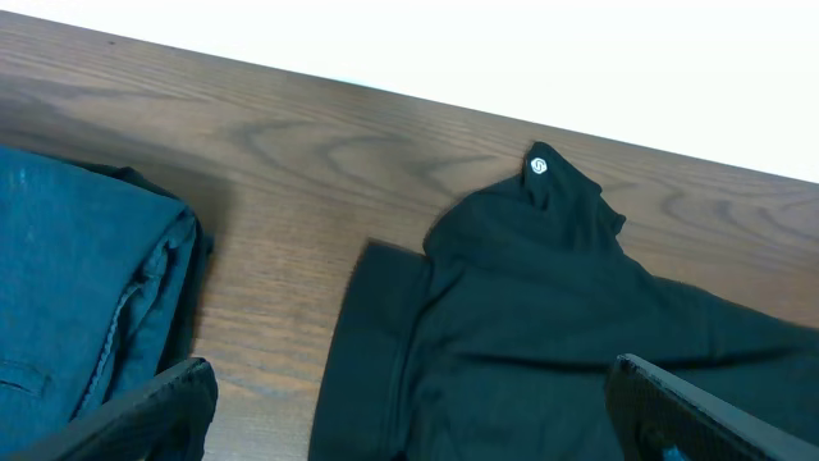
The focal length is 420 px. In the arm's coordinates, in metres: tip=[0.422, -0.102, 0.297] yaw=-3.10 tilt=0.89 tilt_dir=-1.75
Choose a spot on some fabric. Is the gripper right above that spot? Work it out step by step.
Fabric: at (488, 327)
Spot straight below the gripper: (322, 400)
Offset right in the picture ≈ 0.159 m
Offset up in the picture ≈ 0.071 m
Picture right, in the arm's axes = (cos(yaw), sin(yaw)) = (cos(-3.10), sin(-3.10)) = (-0.999, -0.042)
Picture up, in the arm's axes = (-sin(yaw), cos(yaw)) = (0.042, -0.999)
Move = offset right × picture right + offset up × picture up = 0.159 × (-0.999, -0.042) + 0.071 × (0.042, -0.999) = (-0.156, -0.078) m
Target = tip + move = (0.422, -0.102) + (-0.156, -0.078) = (0.266, -0.180) m
Distance to move = √((-0.156)² + (-0.078)²) = 0.174 m
Lined up (within 0.02 m)? 0.174 ≥ 0.02, so no
